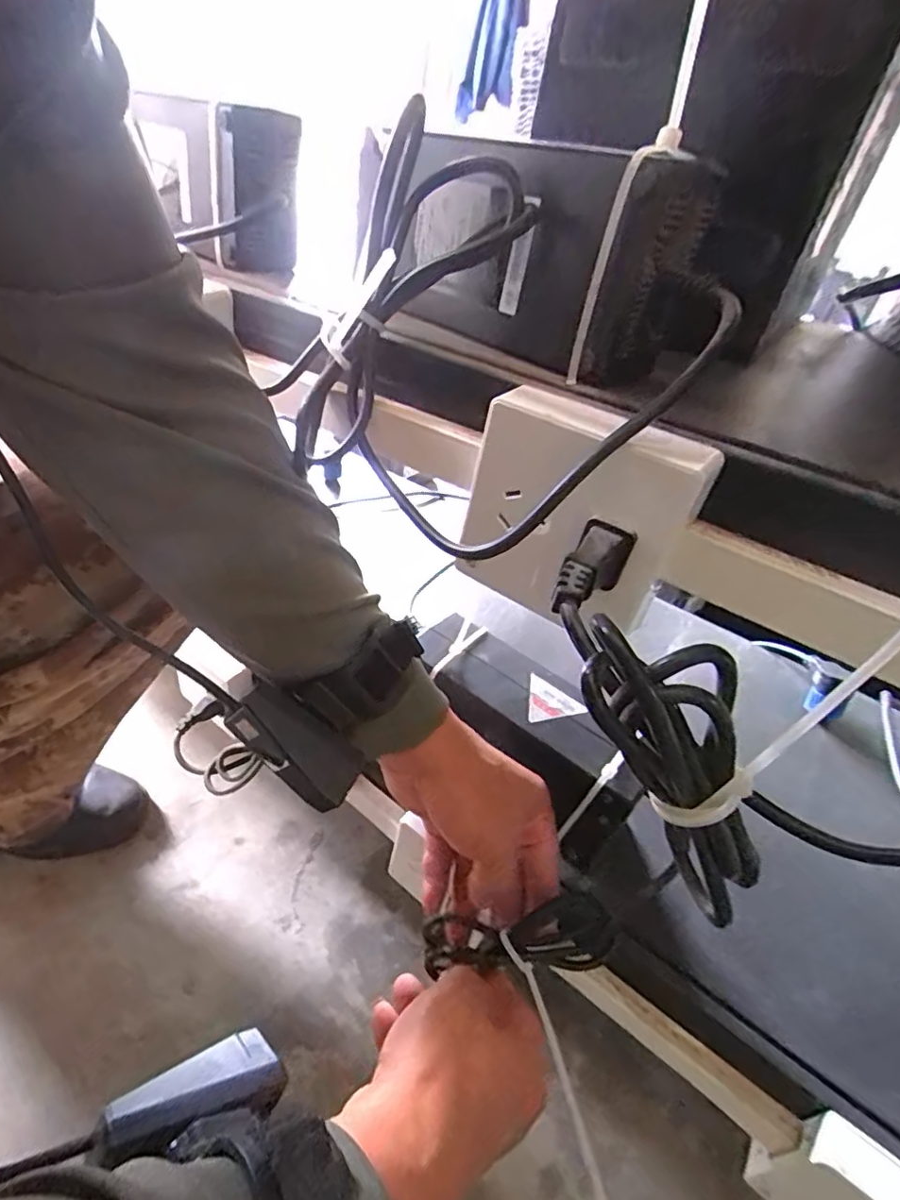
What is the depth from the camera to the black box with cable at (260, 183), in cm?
34.7
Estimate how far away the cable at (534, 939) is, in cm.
35.2
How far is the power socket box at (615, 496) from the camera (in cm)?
24.5
